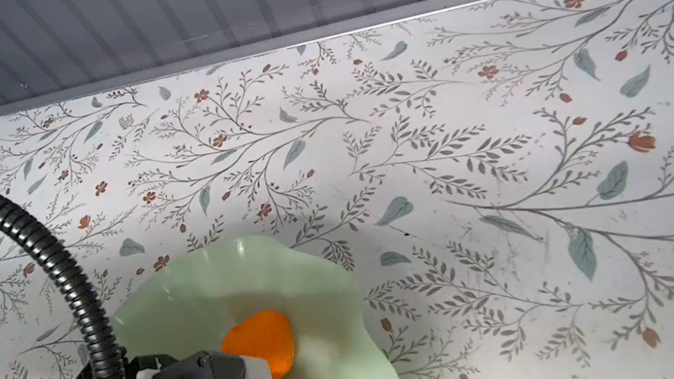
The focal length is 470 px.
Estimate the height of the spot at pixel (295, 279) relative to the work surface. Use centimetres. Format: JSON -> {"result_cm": 4.7}
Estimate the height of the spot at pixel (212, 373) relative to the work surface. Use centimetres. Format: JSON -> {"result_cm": 15.6}
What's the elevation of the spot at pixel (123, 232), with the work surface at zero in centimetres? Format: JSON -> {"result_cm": 0.0}
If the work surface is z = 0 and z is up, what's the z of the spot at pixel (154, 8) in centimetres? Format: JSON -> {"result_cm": 5.0}
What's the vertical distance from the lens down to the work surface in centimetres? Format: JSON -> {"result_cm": 31.5}
